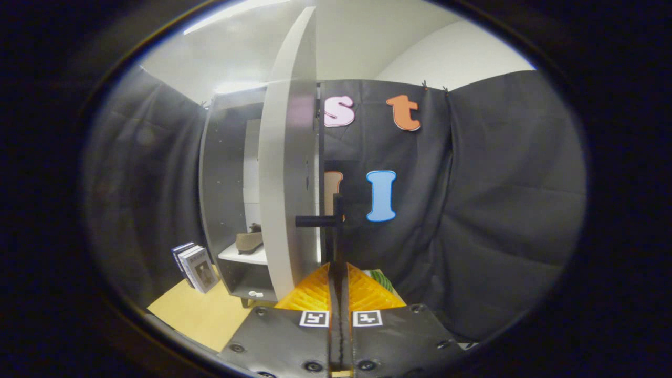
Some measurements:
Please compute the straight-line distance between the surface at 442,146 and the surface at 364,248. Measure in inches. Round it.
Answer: 32 inches.
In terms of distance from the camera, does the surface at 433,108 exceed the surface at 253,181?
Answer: Yes.
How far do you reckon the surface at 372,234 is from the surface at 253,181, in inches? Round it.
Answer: 28 inches.
